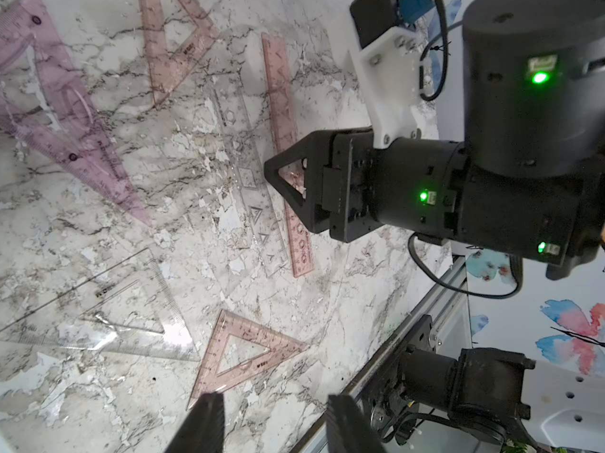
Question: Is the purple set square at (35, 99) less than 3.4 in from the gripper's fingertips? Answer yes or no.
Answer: no

